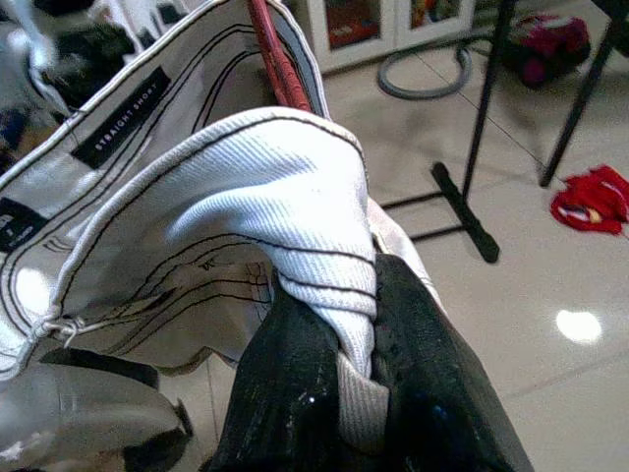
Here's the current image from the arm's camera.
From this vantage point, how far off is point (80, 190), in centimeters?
approximately 20 cm
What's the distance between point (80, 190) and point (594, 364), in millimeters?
approximately 1031 mm
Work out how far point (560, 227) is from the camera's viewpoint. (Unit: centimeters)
approximately 108 cm
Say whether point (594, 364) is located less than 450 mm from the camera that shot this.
no
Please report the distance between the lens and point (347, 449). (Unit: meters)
approximately 0.06 m
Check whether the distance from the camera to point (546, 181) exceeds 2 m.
no
